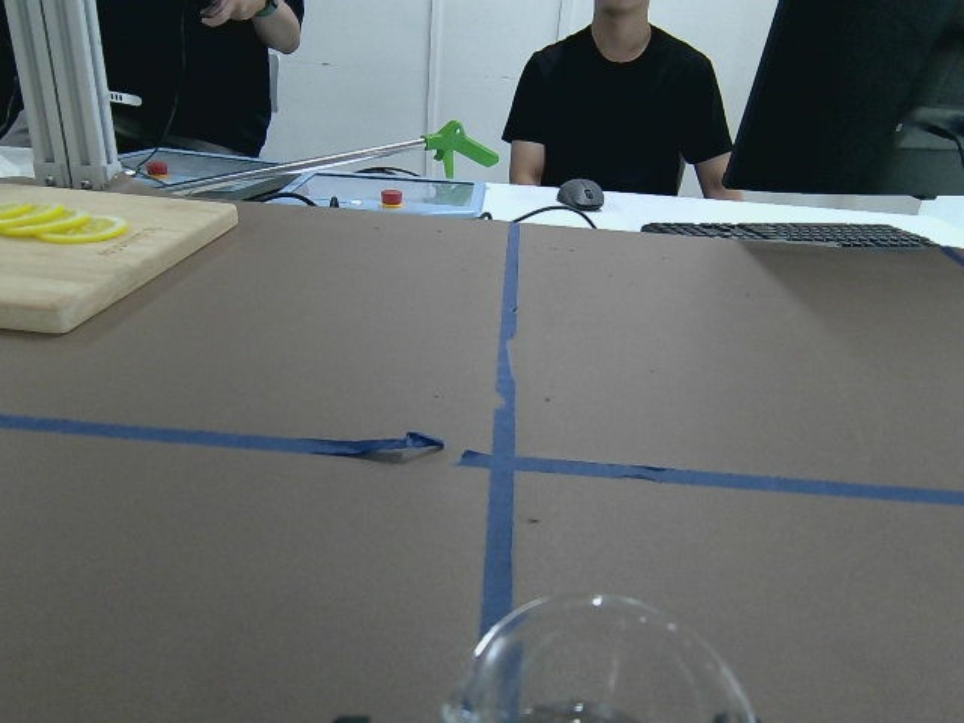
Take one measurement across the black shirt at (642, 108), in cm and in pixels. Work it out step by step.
True span ≈ 49.4 cm
Endpoints: (514, 99), (724, 115)
Span in the image = sqrt((724 - 514)^2 + (115 - 99)^2) = 211 px
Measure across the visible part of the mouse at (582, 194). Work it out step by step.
True span ≈ 7.7 cm
Endpoints: (558, 194), (603, 194)
Span in the image = 603 - 558 = 45 px
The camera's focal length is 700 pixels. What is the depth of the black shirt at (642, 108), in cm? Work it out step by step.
Distance = focal length * true span / span in the image = 700 * 49.4 / 211 = 163.9 cm
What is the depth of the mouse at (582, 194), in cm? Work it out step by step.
Distance = focal length * true span / span in the image = 700 * 7.7 / 45 = 119.8 cm
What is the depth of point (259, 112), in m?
1.59
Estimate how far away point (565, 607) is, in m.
0.22
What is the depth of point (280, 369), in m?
0.35
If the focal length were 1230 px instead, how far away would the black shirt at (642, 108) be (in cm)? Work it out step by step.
Distance = focal length * true span / span in the image = 1230 * 49.4 / 211 = 288.0 cm
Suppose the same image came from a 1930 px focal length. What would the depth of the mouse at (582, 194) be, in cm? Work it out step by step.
Distance = focal length * true span / span in the image = 1930 * 7.7 / 45 = 330.2 cm
